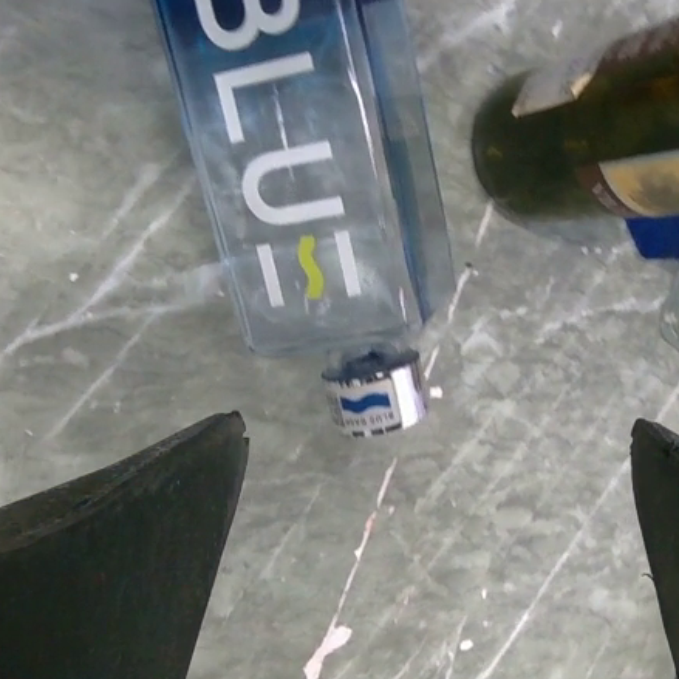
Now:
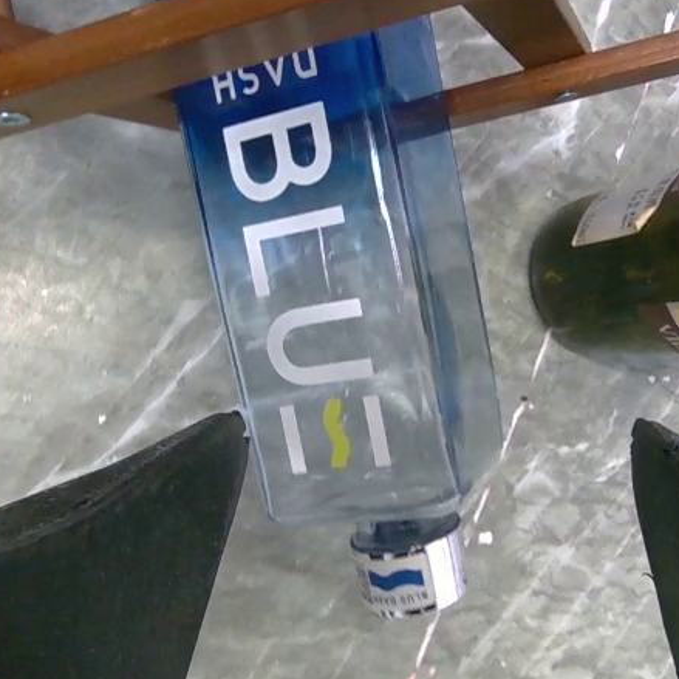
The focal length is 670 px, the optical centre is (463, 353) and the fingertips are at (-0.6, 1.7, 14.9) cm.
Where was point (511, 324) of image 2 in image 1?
[456, 194]
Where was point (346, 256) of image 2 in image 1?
[315, 103]
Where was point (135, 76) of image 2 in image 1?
out of view
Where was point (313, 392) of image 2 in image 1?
[287, 231]
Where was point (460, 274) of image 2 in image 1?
[416, 140]
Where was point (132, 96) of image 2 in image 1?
out of view
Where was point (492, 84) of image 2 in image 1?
out of view
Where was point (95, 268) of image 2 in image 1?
[54, 127]
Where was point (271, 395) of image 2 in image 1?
[247, 234]
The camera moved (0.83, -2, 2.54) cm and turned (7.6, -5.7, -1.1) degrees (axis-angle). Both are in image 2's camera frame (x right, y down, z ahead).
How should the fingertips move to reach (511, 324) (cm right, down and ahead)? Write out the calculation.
Match in image 1: (456, 194)
Lens distortion: small
Without the rotation = (456, 194) rotated by (-7.6, 5.7, 1.1) degrees = (524, 286)
Disparity in y = 286 - 324 = -38 px
Pixels from centre = 286 - 353 = -67 px
Depth = (focal length * move down - pixels from centre * move ahead) / disparity = (670 * (-2) - (-67) * 2.54) / (-38) = (-1340 - (-170.18)) / (-38) = -1169.82 / (-38) = 30.8 cm
Right of the camera = (x - centre x) * depth / focal length = (511 - 463) * 30.8 / 670 = 2.2 cm
Down from the camera = (y - centre y) * depth / focal length = (324 - 353) * 30.8 / 670 = -1.3 cm
From the fingertips = (right, down, depth) - fingertips = (2.2, -1.3, 30.8) - (-0.6, 1.7, 14.9) = (2.8, -3.0, 15.9) cm
If I closed now, would that point be between the fingertips? no
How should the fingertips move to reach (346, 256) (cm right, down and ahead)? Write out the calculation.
Match in image 1: (315, 103)
Lens distortion: small
Without the rotation = (315, 103) rotated by (-7.6, 5.7, 1.1) degrees = (392, 201)
Disparity in y = 201 - 256 = -55 px
Pixels from centre = 201 - 353 = -152 px
Depth = (focal length * move down - pixels from centre * move ahead) / disparity = (670 * (-2) - (-152) * 2.54) / (-55) = (-1340 - (-386.08)) / (-55) = -953.92 / (-55) = 17.3 cm
Right of the camera = (x - centre x) * depth / focal length = (346 - 463) * 17.3 / 670 = -3.0 cm
Down from the camera = (y - centre y) * depth / focal length = (256 - 353) * 17.3 / 670 = -2.5 cm
From the fingertips = (right, down, depth) - fingertips = (-3.0, -2.5, 17.3) - (-0.6, 1.7, 14.9) = (-2.4, -4.2, 2.4) cm
If I closed now, would that point be between the fingertips? no
